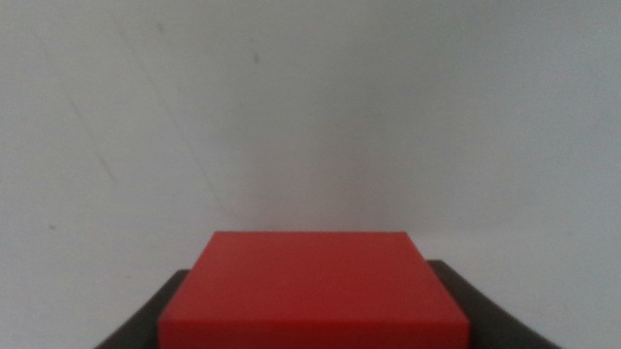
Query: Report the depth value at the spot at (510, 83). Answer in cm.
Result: Roughly 15.6cm
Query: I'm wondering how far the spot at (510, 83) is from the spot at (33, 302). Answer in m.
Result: Roughly 0.171m
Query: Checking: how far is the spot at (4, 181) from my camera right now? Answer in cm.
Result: Roughly 15.5cm
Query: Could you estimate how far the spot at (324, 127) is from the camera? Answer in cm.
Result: Roughly 15.6cm
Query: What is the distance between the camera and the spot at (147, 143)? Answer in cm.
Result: Roughly 15.5cm
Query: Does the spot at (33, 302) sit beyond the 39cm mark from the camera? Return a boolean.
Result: False
